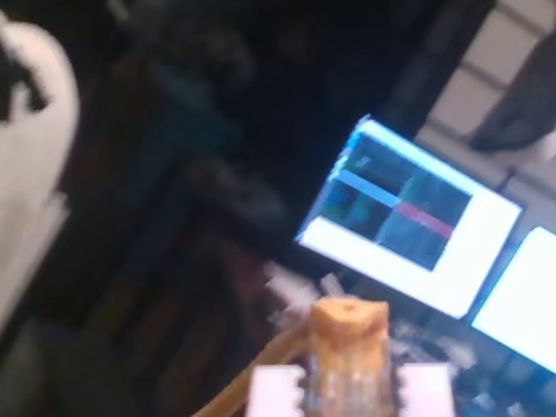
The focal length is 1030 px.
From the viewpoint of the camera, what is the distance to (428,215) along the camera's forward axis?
9.002 ft

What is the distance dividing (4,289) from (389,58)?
2.16 metres

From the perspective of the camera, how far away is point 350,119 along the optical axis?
10.805 feet

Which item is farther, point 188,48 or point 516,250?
point 188,48

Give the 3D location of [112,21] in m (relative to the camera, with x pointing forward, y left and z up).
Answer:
(3.238, 0.511, 0.582)

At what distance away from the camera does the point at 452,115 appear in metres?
3.34

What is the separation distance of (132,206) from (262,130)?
18.20 inches

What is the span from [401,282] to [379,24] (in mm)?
990

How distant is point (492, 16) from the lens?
3.32m

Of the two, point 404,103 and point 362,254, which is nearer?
point 362,254

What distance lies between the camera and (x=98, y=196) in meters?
3.17

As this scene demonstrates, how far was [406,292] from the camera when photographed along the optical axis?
2707 millimetres

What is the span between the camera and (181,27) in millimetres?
3254

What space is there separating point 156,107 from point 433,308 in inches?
43.60

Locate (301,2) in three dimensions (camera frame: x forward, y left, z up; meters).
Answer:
(3.289, -0.074, 0.662)

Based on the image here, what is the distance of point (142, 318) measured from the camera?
307.2 cm

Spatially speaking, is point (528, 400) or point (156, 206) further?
point (156, 206)

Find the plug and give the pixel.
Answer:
(345, 377)
